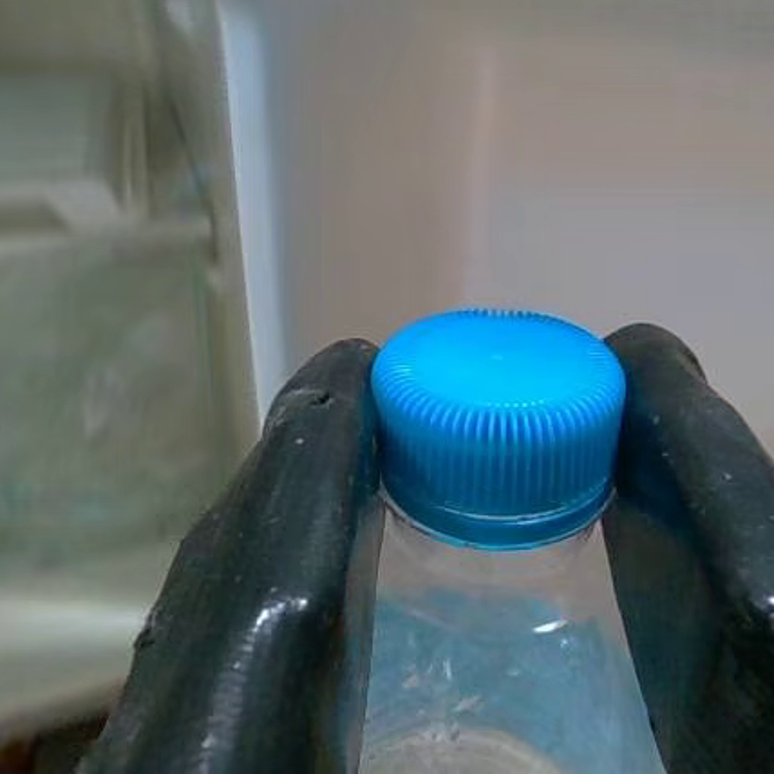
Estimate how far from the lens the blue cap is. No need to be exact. 8 centimeters
